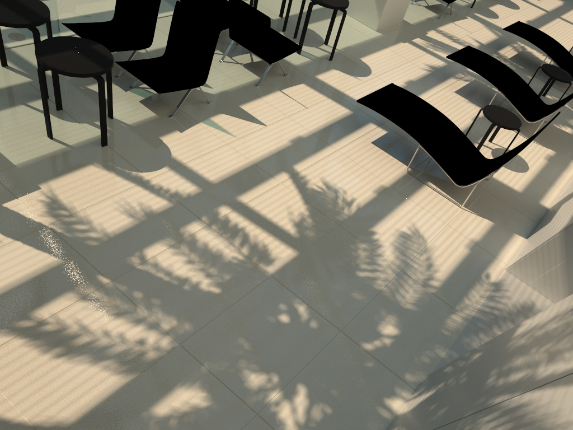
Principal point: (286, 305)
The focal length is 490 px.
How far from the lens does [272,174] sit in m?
5.44

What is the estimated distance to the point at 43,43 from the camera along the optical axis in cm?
455

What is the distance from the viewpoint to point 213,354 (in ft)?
12.6

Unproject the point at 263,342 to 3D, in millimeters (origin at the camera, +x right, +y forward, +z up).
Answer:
(-187, 4019, -301)

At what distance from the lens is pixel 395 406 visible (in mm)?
3946

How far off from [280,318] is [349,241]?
53.2 inches

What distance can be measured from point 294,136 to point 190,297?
2.93 meters

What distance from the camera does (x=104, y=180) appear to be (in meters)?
4.75

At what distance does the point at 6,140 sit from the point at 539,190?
6.49m

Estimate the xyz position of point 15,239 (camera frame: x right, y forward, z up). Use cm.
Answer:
(-225, 406, 55)

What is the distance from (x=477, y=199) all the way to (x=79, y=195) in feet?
15.2

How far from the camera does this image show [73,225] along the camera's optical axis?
14.1 ft

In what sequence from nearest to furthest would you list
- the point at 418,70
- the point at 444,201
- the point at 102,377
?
the point at 102,377, the point at 444,201, the point at 418,70

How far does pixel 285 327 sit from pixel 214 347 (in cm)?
66

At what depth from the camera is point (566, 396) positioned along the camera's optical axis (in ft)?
6.81

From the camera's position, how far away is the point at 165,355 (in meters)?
3.74

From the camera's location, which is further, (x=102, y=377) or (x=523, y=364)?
(x=102, y=377)

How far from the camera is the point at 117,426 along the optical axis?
3.30m

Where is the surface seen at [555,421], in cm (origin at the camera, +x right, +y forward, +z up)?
(109, 197, -47)

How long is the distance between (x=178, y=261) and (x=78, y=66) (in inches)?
79.8

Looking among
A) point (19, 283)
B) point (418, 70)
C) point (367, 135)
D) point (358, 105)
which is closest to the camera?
point (19, 283)

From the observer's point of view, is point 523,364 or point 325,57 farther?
point 325,57

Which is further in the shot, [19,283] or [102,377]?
[19,283]
